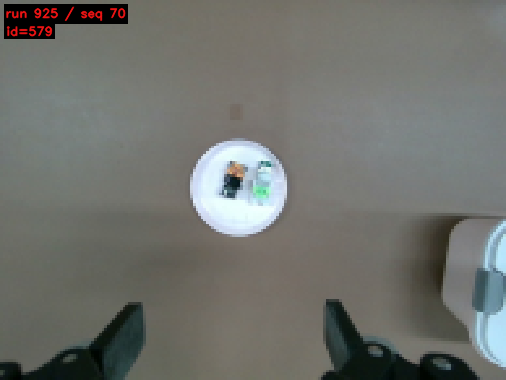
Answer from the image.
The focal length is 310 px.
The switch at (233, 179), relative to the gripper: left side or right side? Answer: left
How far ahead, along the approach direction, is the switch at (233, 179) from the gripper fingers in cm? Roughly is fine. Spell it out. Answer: forty-two centimetres
